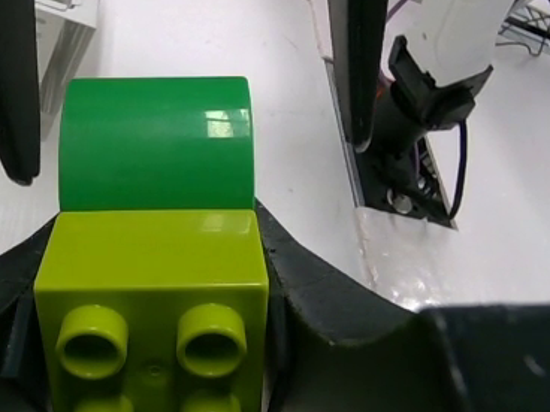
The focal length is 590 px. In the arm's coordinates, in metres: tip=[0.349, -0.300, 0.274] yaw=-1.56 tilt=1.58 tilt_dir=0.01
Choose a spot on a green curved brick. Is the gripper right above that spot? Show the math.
Green curved brick: pixel (147, 144)
Spot straight below the gripper: (166, 207)
Offset right in the image ≈ -0.018 m
Offset up in the image ≈ -0.015 m (measured parallel to the ground, though from here the point appears above the landing spot)
Image right, in the arm's axes = (cos(yaw), sin(yaw)) = (cos(-1.56), sin(-1.56)) = (0.011, -1.000)
Image up, in the arm's axes = (-sin(yaw), cos(yaw)) = (1.000, 0.011)
Move = offset right × image right + offset up × image up = -0.018 × (0.011, -1.000) + (-0.015) × (1.000, 0.011) = (-0.015, 0.018) m
Target = tip + move = (0.349, -0.300) + (-0.015, 0.018) = (0.334, -0.282) m
Distance to move = √((-0.015)² + 0.018²) = 0.023 m
Lined up (within 0.02 m)? 0.023 ≥ 0.02, so no
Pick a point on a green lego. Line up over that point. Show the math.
Green lego: pixel (153, 296)
Spot straight below the gripper: (166, 207)
Offset right in the image ≈ -0.016 m
Offset up in the image ≈ -0.045 m
Image right, in the arm's axes = (cos(yaw), sin(yaw)) = (cos(-1.56), sin(-1.56)) = (0.011, -1.000)
Image up, in the arm's axes = (-sin(yaw), cos(yaw)) = (1.000, 0.011)
Move = offset right × image right + offset up × image up = -0.016 × (0.011, -1.000) + (-0.045) × (1.000, 0.011) = (-0.045, 0.016) m
Target = tip + move = (0.349, -0.300) + (-0.045, 0.016) = (0.304, -0.284) m
Distance to move = √((-0.045)² + 0.016²) = 0.048 m
Lined up before the move (within 0.02 m)? 0.048 ≥ 0.02, so no
